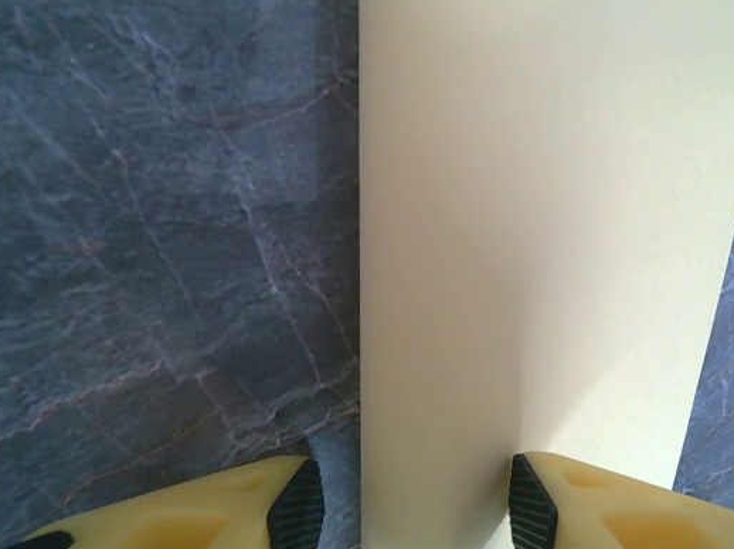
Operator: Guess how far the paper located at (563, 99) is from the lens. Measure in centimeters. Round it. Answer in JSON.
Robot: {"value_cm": 9}
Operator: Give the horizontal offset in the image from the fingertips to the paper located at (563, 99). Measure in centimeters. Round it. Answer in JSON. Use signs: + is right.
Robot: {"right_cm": 2}
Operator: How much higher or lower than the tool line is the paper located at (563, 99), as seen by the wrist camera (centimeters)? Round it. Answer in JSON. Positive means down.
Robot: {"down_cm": -6}
